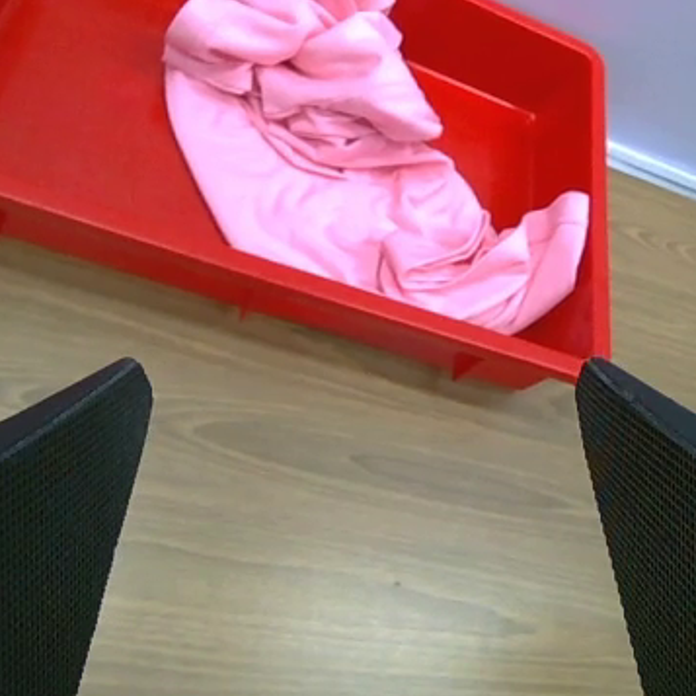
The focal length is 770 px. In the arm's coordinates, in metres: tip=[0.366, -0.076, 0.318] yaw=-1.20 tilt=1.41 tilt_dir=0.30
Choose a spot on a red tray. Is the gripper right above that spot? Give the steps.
Red tray: pixel (6, 96)
Where the gripper would land: (148, 584)
Offset right in the image ≈ -0.130 m
Offset up in the image ≈ 0.278 m
Image right, in the arm's axes = (cos(yaw), sin(yaw)) = (cos(-1.20), sin(-1.20)) = (0.362, -0.932)
Image up, in the arm's axes = (-sin(yaw), cos(yaw)) = (0.932, 0.362)
Move = offset right × image right + offset up × image up = -0.130 × (0.362, -0.932) + 0.278 × (0.932, 0.362) = (0.212, 0.222) m
Target = tip + move = (0.366, -0.076) + (0.212, 0.222) = (0.578, 0.146) m
Distance to move = √(0.212² + 0.222²) = 0.307 m
Lined up (within 0.02 m)? 0.307 ≥ 0.02, so no
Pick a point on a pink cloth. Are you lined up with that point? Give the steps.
Pink cloth: pixel (301, 116)
Where the gripper would land: (148, 584)
Offset right in the image ≈ 0.050 m
Offset up in the image ≈ 0.295 m
Image right, in the arm's axes = (cos(yaw), sin(yaw)) = (cos(-1.20), sin(-1.20)) = (0.362, -0.932)
Image up, in the arm's axes = (-sin(yaw), cos(yaw)) = (0.932, 0.362)
Move = offset right × image right + offset up × image up = 0.050 × (0.362, -0.932) + 0.295 × (0.932, 0.362) = (0.293, 0.060) m
Target = tip + move = (0.366, -0.076) + (0.293, 0.060) = (0.659, -0.016) m
Distance to move = √(0.293² + 0.060²) = 0.299 m
Lined up (within 0.02 m)? 0.299 ≥ 0.02, so no
